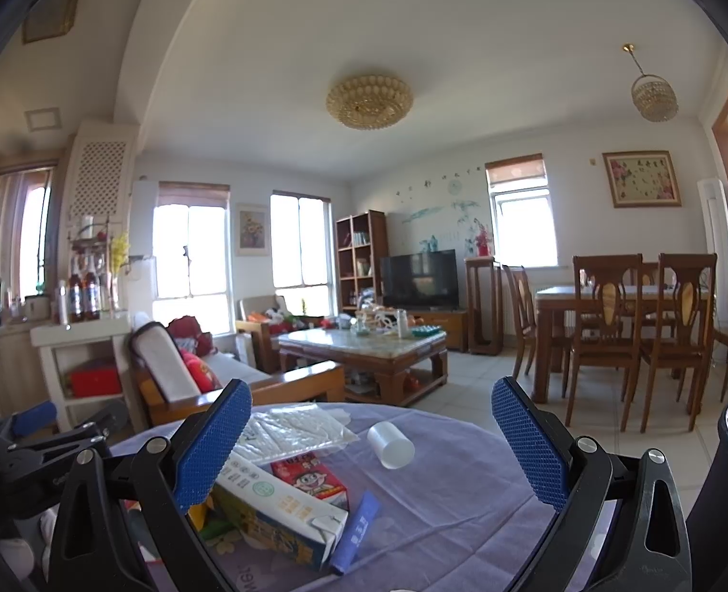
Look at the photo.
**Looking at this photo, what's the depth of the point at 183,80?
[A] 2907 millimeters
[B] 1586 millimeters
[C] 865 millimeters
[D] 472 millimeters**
[B]

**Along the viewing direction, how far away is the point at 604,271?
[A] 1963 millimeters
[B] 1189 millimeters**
[B]

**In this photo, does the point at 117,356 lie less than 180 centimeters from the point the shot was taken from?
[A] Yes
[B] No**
[A]

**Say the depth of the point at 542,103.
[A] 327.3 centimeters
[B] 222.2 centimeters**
[B]

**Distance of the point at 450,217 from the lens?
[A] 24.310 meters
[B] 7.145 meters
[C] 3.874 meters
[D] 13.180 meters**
[C]

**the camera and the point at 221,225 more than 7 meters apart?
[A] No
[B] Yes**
[A]

